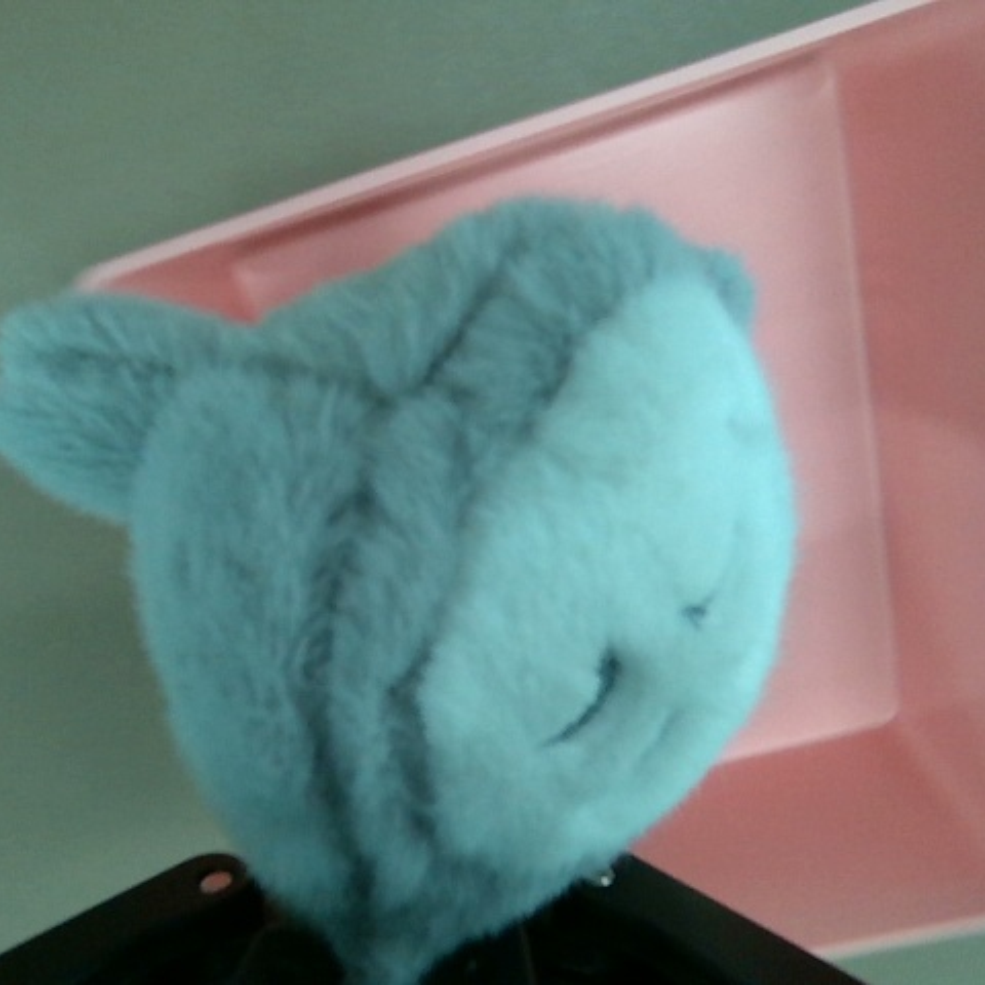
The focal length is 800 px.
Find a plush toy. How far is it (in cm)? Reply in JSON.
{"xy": [460, 522], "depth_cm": 6.4}
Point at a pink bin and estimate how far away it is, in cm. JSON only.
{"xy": [871, 152], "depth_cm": 25.9}
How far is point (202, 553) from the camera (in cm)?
6.4
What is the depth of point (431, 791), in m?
0.065
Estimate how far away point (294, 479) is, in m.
0.065
